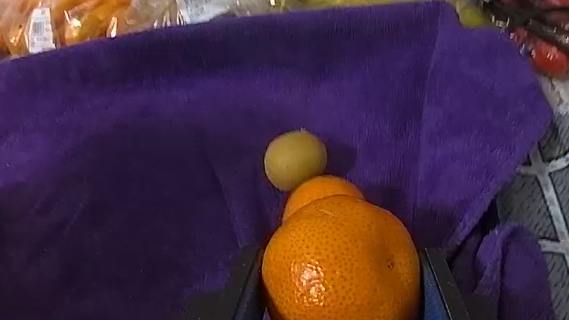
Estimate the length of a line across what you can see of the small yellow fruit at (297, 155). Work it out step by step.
Physical span ~ 2.6 cm
Edge pixels: (266, 174), (322, 142)
Span in the image = sqrt((322 - 266)**2 + (174 - 142)**2) = 64 px
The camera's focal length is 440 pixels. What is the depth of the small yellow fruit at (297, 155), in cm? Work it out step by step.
Depth = focal length * physical span / span in the image = 440 * 2.6 / 64 = 17.9 cm
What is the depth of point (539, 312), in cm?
10.7
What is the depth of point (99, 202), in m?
0.188
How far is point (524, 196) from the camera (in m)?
0.169
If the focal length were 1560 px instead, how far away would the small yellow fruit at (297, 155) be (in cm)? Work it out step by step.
Depth = focal length * physical span / span in the image = 1560 * 2.6 / 64 = 63.4 cm
